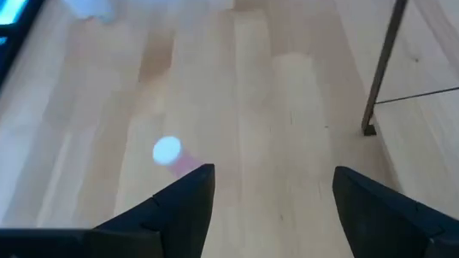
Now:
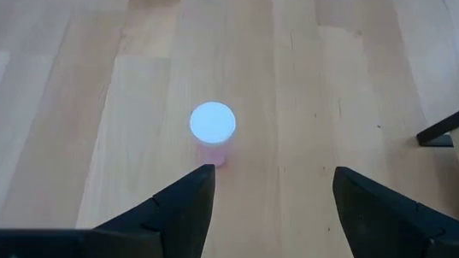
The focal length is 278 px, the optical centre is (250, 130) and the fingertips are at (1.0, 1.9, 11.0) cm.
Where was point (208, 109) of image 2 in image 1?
[165, 142]
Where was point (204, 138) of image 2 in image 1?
[162, 163]
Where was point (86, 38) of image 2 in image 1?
[112, 111]
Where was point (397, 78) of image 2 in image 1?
[344, 82]
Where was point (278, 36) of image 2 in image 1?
[241, 74]
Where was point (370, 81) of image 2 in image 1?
[318, 91]
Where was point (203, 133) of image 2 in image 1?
[161, 159]
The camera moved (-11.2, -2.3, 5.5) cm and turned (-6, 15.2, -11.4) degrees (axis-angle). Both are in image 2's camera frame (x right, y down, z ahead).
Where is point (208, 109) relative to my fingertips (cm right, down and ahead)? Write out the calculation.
Match in image 1: (165, 142)
Lens distortion: small
Corrected for the turn = (165, 142) rotated by (6, -15.2, 11.4) degrees = (77, 85)
Shift in x = 77 - 208 = -131 px
Pixels from centre = 77 - 250 = -173 px
Depth = (focal length * move right - pixels from centre * move ahead) / shift = (278 * (-11.2) - (-173) * 5.5) / (-131) = (-3113.6 - (-951.5)) / (-131) = -2162.1 / (-131) = 16.5 cm
Right of the camera = (x - centre x) * depth / focal length = (208 - 250) * 16.5 / 278 = -2.5 cm
Down from the camera = (y - centre y) * depth / focal length = (109 - 130) * 16.5 / 278 = -1.2 cm
Offset = (right, down, depth) - fingertips = (-2.5, -1.2, 16.5) - (1.0, 1.9, 11.0) = (-3.5, -3.1, 5.5) cm
If I closed now, would that point be between the fingertips? no
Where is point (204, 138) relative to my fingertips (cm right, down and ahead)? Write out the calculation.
Match in image 1: (162, 163)
Lens distortion: small
Corrected for the turn = (162, 163) rotated by (6, -15.2, 11.4) degrees = (69, 108)
Shift in x = 69 - 204 = -135 px
Pixels from centre = 69 - 250 = -181 px
Depth = (focal length * move right - pixels from centre * move ahead) / shift = (278 * (-11.2) - (-181) * 5.5) / (-135) = (-3113.6 - (-995.5)) / (-135) = -2118.1 / (-135) = 15.7 cm
Right of the camera = (x - centre x) * depth / focal length = (204 - 250) * 15.7 / 278 = -2.6 cm
Down from the camera = (y - centre y) * depth / focal length = (138 - 130) * 15.7 / 278 = 0.5 cm
Offset = (right, down, depth) - fingertips = (-2.6, 0.5, 15.7) - (1.0, 1.9, 11.0) = (-3.6, -1.4, 4.7) cm
If I closed now, would that point be between the fingertips? no
